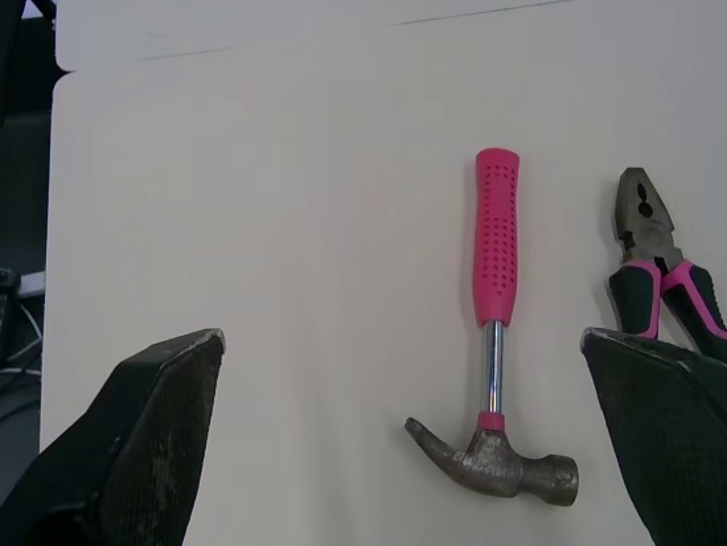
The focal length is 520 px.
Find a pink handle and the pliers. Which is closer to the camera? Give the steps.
Pink handle: at (497, 167), depth ≈ 28.2 cm
Pliers: at (656, 273), depth ≈ 25.3 cm
Comparison: 25.3 < 28.2
Closer: pliers
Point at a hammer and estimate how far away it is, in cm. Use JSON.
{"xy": [488, 468], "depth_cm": 21.2}
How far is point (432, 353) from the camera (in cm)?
24.8
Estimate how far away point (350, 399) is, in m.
0.24
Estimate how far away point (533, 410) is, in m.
0.24
